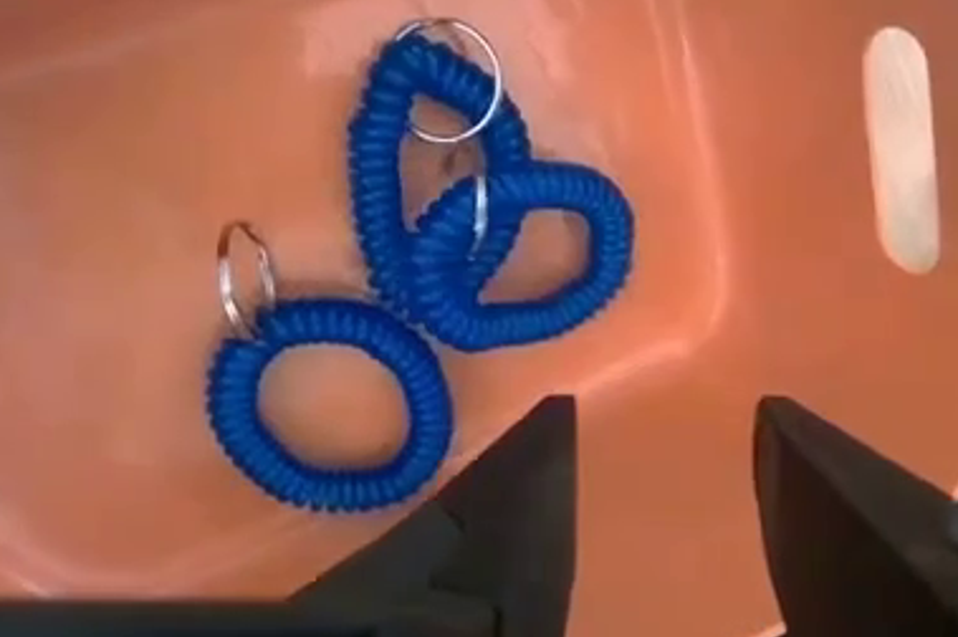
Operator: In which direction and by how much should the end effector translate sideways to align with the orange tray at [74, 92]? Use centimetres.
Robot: Left: 10.5 centimetres.
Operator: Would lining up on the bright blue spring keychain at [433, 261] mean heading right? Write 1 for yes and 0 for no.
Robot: 0
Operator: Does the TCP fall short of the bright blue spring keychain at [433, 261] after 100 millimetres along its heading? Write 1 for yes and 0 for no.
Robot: 0
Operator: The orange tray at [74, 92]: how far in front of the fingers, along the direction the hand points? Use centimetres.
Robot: Approx. 5.6 centimetres.
